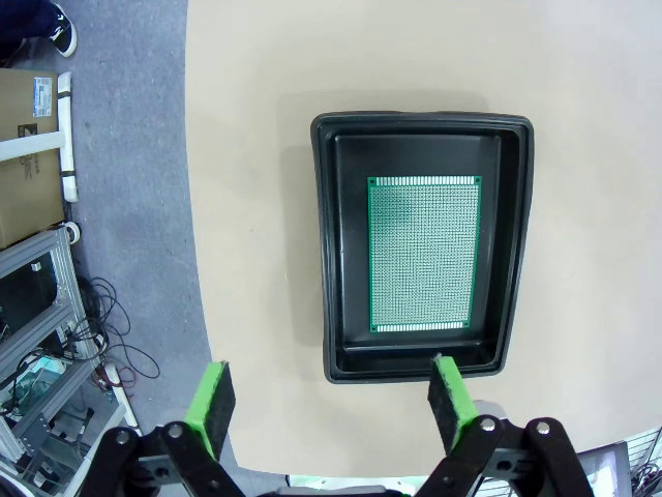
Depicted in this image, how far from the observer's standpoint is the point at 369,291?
27.2 centimetres

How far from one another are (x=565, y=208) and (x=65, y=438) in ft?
8.594

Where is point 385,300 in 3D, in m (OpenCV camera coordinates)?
(0.040, 0.036, 0.275)

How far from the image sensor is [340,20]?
0.208m

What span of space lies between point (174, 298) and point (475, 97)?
4.209 ft

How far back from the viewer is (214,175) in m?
0.248

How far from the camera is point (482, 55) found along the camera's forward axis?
8.29 inches

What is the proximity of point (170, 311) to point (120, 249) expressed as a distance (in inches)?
11.78

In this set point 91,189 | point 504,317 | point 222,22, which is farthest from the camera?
point 91,189

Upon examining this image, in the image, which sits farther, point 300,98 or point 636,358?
point 636,358

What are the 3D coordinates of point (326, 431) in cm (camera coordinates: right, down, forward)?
(-0.5, 17.0, 32.8)

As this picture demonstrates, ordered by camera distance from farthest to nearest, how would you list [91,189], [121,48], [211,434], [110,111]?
1. [91,189]
2. [110,111]
3. [121,48]
4. [211,434]

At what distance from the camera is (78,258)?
1240 millimetres

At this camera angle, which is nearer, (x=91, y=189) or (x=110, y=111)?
(x=110, y=111)

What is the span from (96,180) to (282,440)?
119.4 centimetres

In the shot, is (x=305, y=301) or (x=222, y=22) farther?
(x=305, y=301)

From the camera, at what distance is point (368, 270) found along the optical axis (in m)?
0.267

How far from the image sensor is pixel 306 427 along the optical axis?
1.073ft

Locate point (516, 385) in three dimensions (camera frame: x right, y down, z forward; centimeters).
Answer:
(17.3, 12.4, 30.2)

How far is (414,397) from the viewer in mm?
309

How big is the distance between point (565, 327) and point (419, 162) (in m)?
0.199

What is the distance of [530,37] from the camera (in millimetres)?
202

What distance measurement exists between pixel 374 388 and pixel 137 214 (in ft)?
3.745
